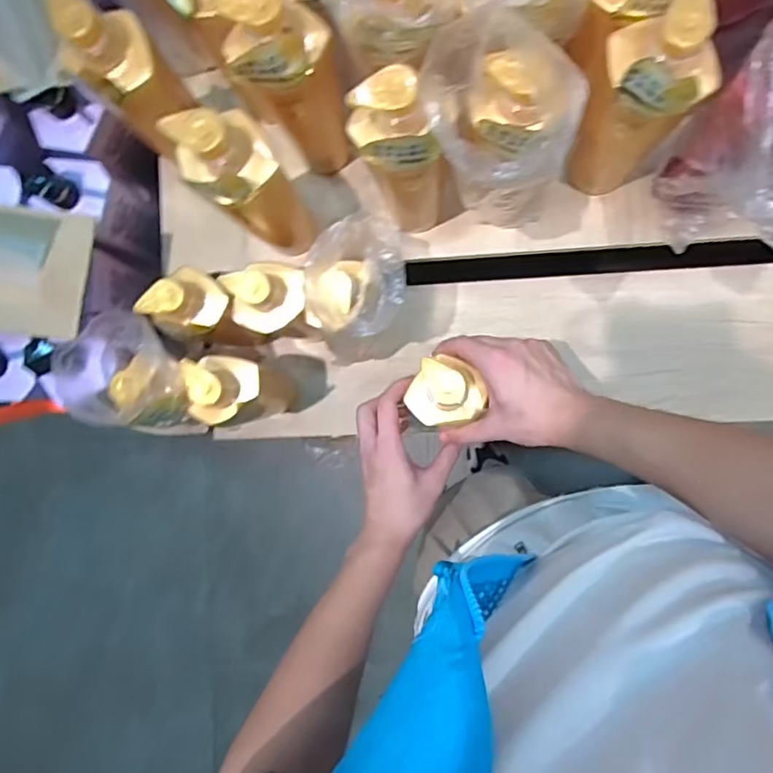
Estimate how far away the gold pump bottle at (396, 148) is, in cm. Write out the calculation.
Edge pixels: (373, 73), (422, 231)
True size ≈ 15.3 cm
Size in the image = √((422 − 373)² + (231 − 73)²) = 165 px
Focal length ≈ 570 px
Depth = focal length × true size ÷ size in the image = 570 × 15.3 ÷ 165 = 52.9 cm
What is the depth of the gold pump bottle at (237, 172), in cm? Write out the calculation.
Edge pixels: (201, 107), (289, 254)
True size ≈ 16.2 cm
Size in the image = √((289 − 201)² + (254 − 107)²) = 171 px
Depth = focal length × true size ÷ size in the image = 570 × 16.2 ÷ 171 = 54.0 cm
